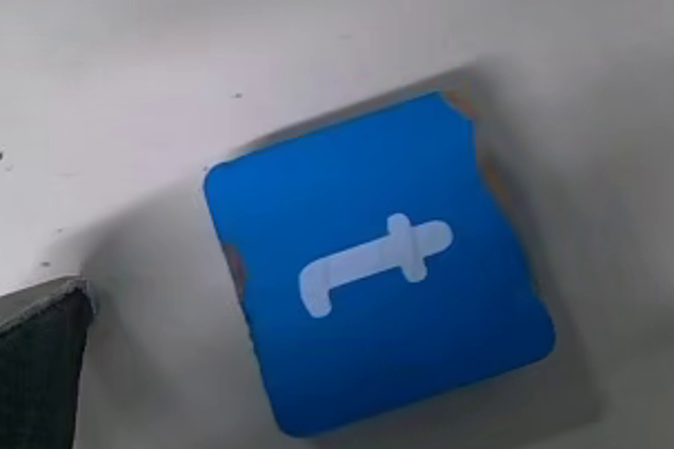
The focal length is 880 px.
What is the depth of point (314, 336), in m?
0.093
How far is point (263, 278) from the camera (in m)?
0.094
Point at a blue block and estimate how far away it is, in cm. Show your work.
Location: (374, 254)
Endpoints: (332, 125), (422, 397)
Size in the image = √((422 − 332)² + (397 − 125)²) = 287 px
Physical size ≈ 3.1 cm
Distance from the camera = focal length × physical size / size in the image = 880 × 3.1 / 287 = 9.5 cm
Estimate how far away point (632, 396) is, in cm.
10.4
